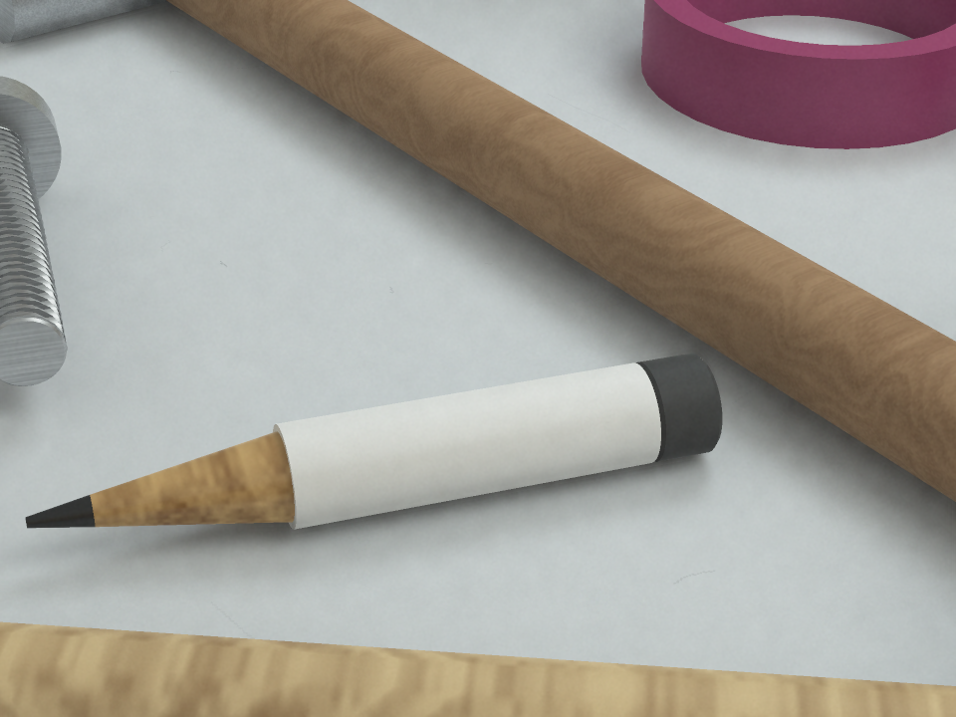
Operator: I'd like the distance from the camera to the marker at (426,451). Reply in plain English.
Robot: 32.7cm.
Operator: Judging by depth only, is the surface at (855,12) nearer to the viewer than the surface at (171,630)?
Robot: no
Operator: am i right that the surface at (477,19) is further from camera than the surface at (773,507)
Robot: yes
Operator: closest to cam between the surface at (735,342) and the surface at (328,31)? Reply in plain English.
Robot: The surface at (735,342) is nearer.
